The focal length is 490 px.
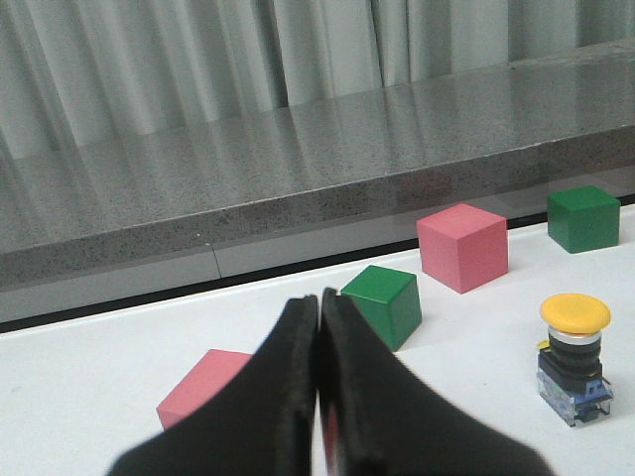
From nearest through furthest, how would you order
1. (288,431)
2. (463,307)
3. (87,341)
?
(288,431)
(463,307)
(87,341)

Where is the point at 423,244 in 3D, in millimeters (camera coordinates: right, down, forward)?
(105, 26, 488)

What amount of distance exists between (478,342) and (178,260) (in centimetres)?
32.3

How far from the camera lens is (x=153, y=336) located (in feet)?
1.60

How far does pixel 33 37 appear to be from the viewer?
1007 mm

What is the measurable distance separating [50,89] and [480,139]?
2.998 feet

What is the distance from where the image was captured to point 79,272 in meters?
0.53

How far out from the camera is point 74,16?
1.00 meters

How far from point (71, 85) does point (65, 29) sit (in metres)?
0.11

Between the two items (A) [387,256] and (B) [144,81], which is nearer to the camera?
(A) [387,256]

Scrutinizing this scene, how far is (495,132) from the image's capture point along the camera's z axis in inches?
22.97

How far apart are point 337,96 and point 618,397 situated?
816 millimetres

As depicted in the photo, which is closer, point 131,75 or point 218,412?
point 218,412

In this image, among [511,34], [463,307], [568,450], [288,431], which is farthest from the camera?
[511,34]

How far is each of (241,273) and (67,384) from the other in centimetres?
19.9

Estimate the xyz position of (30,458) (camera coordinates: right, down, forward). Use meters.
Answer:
(-0.214, 0.179, 0.366)

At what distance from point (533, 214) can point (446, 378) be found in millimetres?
262

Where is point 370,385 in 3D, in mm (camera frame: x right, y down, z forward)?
(8, 25, 73)

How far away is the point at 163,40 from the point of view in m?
1.03

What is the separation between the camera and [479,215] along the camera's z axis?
0.47 metres

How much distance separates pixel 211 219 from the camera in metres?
0.52

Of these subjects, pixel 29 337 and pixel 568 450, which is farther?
pixel 29 337

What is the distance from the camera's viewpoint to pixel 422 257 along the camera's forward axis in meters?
0.50
